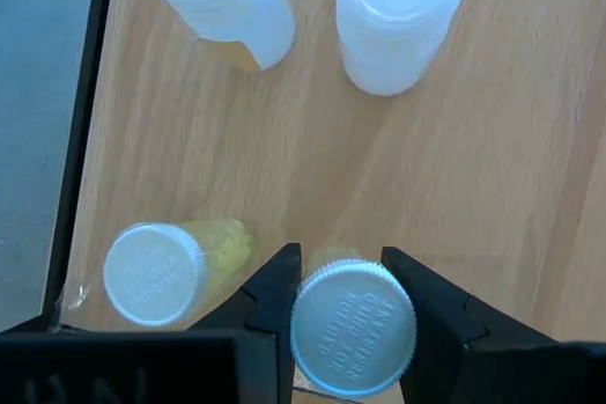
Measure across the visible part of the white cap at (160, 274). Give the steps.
Actual size ≈ 2.6 cm
Opposite edges: (103, 274), (205, 274)
Size in the image = 205 - 103 = 102 px
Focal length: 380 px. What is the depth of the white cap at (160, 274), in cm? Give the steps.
Depth = focal length × actual size / size in the image = 380 × 2.6 / 102 = 9.7 cm
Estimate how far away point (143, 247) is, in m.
0.10
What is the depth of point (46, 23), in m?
0.94
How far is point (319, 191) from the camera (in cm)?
15.0
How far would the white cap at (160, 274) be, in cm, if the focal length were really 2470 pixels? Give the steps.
Depth = focal length × actual size / size in the image = 2470 × 2.6 / 102 = 63.0 cm
